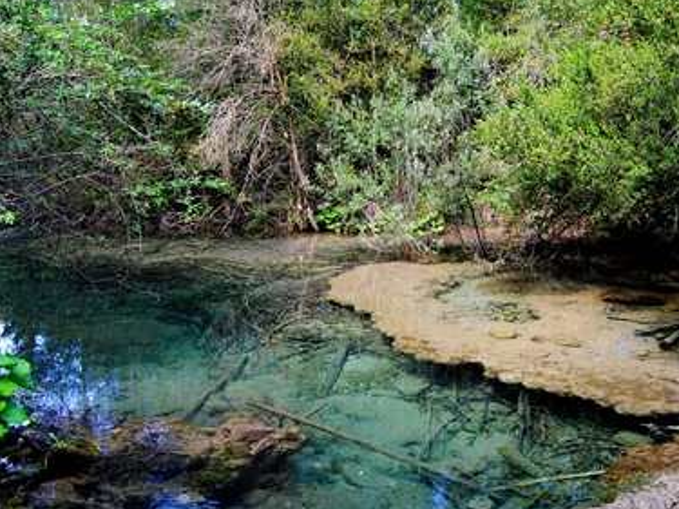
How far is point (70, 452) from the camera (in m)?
4.21
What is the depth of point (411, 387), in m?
5.63
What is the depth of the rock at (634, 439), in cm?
456.2
